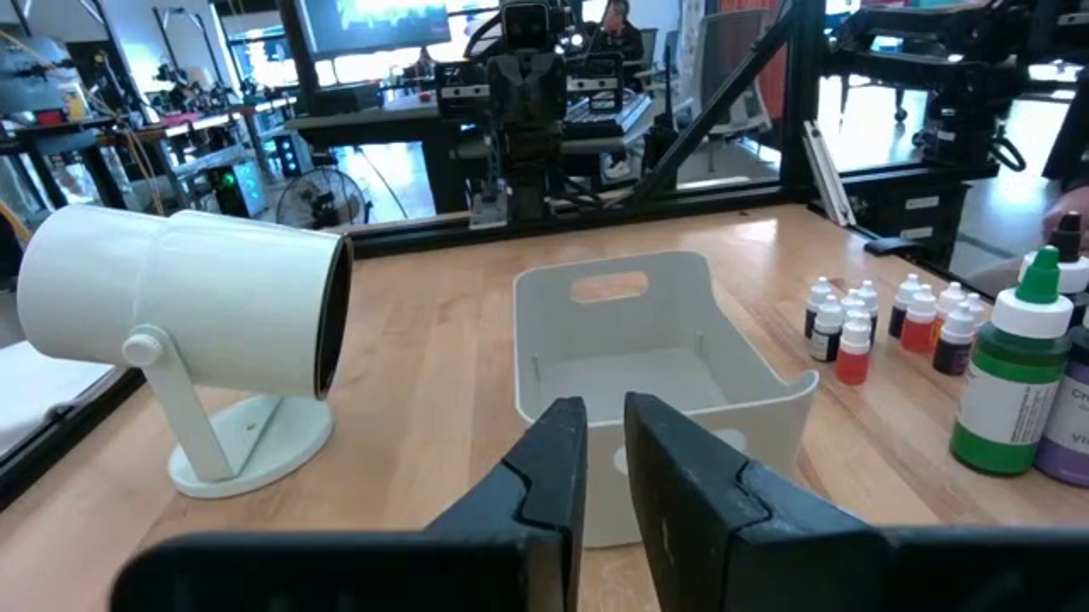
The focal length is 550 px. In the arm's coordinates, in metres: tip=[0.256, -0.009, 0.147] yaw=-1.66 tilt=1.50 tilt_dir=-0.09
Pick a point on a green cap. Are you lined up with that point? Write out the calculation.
Green cap: pixel (1038, 291)
Spot straight below the gripper: below the image
Offset right in the image ≈ 0.207 m
Offset up in the image ≈ 0.136 m
Image right, in the arm's axes = (cos(yaw), sin(yaw)) = (cos(-1.66), sin(-1.66)) = (-0.089, -0.996)
Image up, in the arm's axes = (-sin(yaw), cos(yaw)) = (0.996, -0.089)
Move = offset right * image right + offset up * image up = 0.207 * (-0.089, -0.996) + 0.136 * (0.996, -0.089) = (0.117, -0.218) m
Goal = tip + move = (0.256, -0.009) + (0.117, -0.218) = (0.373, -0.227) m
Length of the move = sqrt(0.117^2 + (-0.218)^2) = 0.247 m
Lined up (within 0.02 m)? 0.247 >= 0.02, so no
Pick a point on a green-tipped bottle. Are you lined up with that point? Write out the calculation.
Green-tipped bottle: pixel (1023, 345)
Spot straight below the gripper: below the image
Offset right in the image ≈ 0.202 m
Offset up in the image ≈ 0.132 m
Image right, in the arm's axes = (cos(yaw), sin(yaw)) = (cos(-1.66), sin(-1.66)) = (-0.089, -0.996)
Image up, in the arm's axes = (-sin(yaw), cos(yaw)) = (0.996, -0.089)
Move = offset right * image right + offset up * image up = 0.202 * (-0.089, -0.996) + 0.132 * (0.996, -0.089) = (0.113, -0.213) m
Goal = tip + move = (0.256, -0.009) + (0.113, -0.213) = (0.369, -0.222) m
Length of the move = sqrt(0.113^2 + (-0.213)^2) = 0.241 m
Lined up (within 0.02 m)? 0.241 >= 0.02, so no
